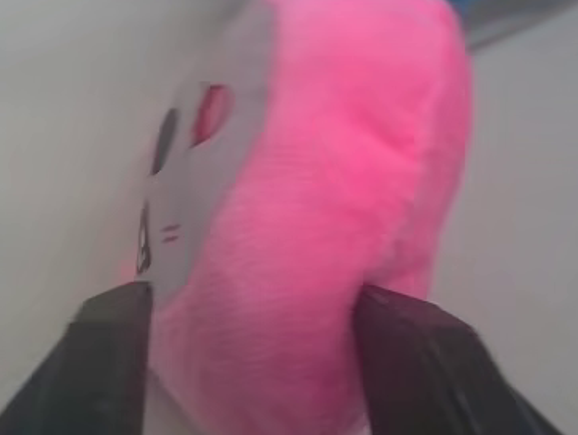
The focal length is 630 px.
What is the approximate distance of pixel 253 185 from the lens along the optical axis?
94 mm

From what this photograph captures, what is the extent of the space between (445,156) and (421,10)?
0.024 meters

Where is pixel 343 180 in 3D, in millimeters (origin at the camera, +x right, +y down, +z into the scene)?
(8, -5, 95)

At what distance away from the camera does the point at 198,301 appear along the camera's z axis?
0.312ft

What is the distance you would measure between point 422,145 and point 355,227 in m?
0.017

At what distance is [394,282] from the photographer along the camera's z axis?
3.92 inches

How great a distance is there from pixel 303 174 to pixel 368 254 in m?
0.015

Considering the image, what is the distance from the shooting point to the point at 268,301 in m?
0.091

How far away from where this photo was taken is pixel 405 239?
3.90 inches

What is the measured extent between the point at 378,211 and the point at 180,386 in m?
0.043

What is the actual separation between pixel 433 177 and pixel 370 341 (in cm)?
2.9

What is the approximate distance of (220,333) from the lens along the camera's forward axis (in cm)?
9.3

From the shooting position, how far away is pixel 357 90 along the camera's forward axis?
0.100 metres

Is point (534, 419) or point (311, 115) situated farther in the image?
point (311, 115)

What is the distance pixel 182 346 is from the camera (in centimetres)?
9.8

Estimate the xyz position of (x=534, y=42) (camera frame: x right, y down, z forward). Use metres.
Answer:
(0.069, -0.050, 0.191)

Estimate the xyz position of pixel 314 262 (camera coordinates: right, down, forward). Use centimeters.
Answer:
(0.3, 0.7, 9.2)

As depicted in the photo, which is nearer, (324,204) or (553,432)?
(553,432)

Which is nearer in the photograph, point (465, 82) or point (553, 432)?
point (553, 432)

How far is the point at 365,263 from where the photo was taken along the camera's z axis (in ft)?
0.309
